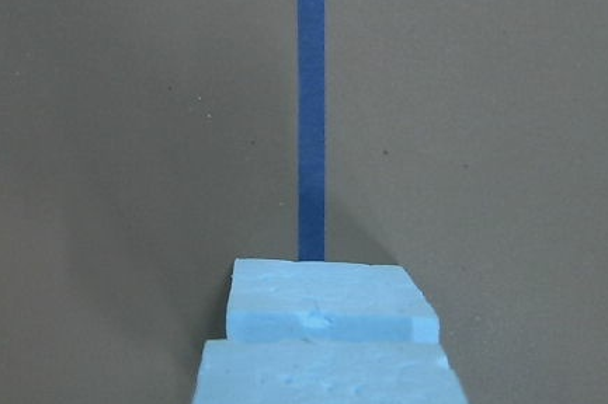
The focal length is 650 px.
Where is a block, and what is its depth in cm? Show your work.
Position in the image: (281, 299)
Endpoints: (229, 300), (426, 301)
Span in the image = √((426 - 229)² + (301 - 300)²) = 197 px
Real span ≈ 6.2 cm
Depth = focal length · real span / span in the image = 650 · 6.2 / 197 = 20.5 cm
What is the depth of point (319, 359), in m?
0.156
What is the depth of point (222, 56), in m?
0.239
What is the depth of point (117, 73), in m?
0.238
